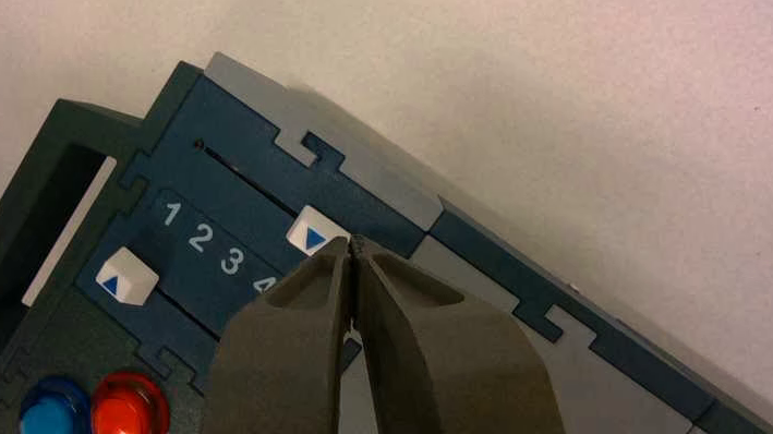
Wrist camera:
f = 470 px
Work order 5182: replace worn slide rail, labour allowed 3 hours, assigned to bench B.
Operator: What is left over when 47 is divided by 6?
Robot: The remainder is 5.
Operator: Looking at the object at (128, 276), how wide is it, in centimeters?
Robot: about 2.1 cm
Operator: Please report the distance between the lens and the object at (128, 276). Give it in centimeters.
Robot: about 16.5 cm
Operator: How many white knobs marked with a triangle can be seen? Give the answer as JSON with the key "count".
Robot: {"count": 2}
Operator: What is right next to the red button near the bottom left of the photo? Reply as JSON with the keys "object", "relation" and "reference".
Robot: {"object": "blue button", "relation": "next to", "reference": "red button"}
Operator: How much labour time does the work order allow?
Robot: The work order allows 3 hours of labour.
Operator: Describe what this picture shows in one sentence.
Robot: A gripper with two dark fingers is held over a dark panel with white sliding knobs, printed numbers and round buttons, resting on a pale surface.
